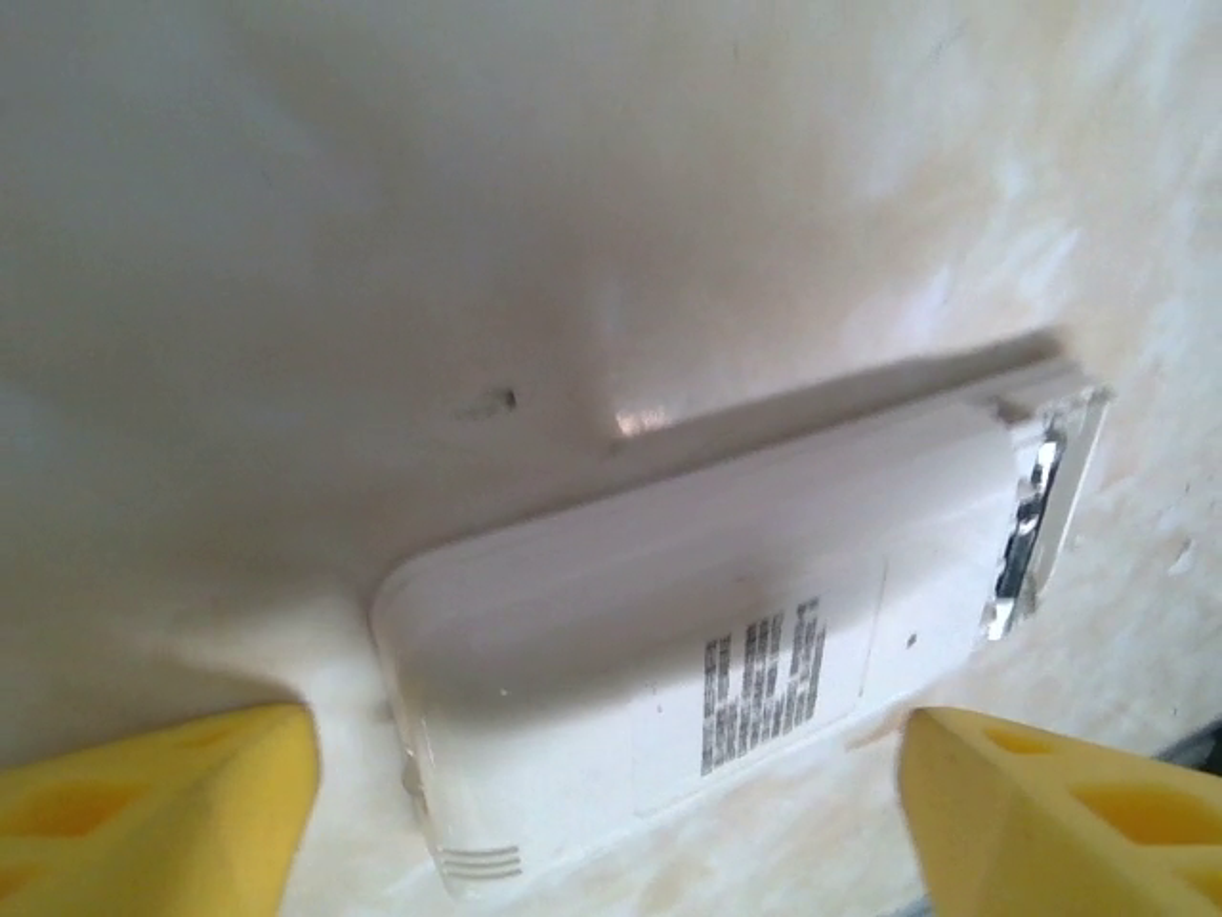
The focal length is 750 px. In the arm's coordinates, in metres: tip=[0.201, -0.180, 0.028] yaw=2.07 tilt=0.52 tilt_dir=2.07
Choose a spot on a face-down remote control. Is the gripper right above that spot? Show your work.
Face-down remote control: at (726, 631)
Spot straight below the gripper: (604, 739)
Offset right in the image ≈ 0.017 m
Offset up in the image ≈ 0.011 m
Image right, in the arm's axes = (cos(yaw), sin(yaw)) = (cos(2.07), sin(2.07)) = (-0.479, 0.878)
Image up, in the arm's axes = (-sin(yaw), cos(yaw)) = (-0.878, -0.479)
Move = offset right · image right + offset up · image up = 0.017 · (-0.479, 0.878) + 0.011 · (-0.878, -0.479) = (-0.018, 0.010) m
Target = tip + move = (0.201, -0.180) + (-0.018, 0.010) = (0.183, -0.170) m
Length of the move = √((-0.018)² + 0.010²) = 0.021 m
Lined up (within 0.02 m)? 0.021 ≥ 0.02, so no
